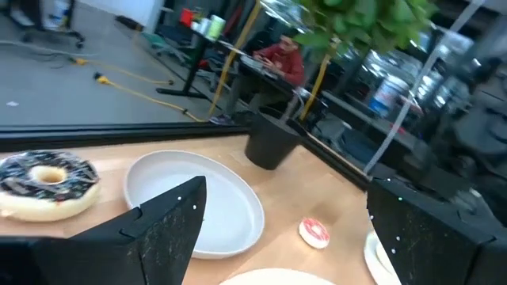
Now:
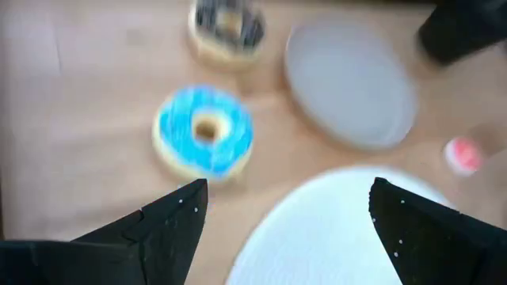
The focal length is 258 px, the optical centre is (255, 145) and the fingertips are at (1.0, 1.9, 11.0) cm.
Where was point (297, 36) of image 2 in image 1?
[135, 170]
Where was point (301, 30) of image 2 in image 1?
[138, 165]
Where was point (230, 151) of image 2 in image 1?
out of view
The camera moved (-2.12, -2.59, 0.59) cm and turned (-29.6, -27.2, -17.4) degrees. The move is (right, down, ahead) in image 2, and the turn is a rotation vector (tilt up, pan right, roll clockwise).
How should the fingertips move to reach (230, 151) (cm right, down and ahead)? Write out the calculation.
Match in image 1: out of view, so can't triangulate
Depth by eye ~ 20.0 cm
Right of the camera = (x - centre x) * depth / focal length = (230 - 255) * 20.0 / 258 = -1.9 cm
Down from the camera = (y - centre y) * depth / focal length = (151 - 145) * 20.0 / 258 = 0.5 cm
From the fingertips = (right, down, depth) - fingertips = (-1.9, 0.5, 20.0) - (1.0, 1.9, 11.0) = (-2.9, -1.4, 9.0) cm
Between the fingers? no
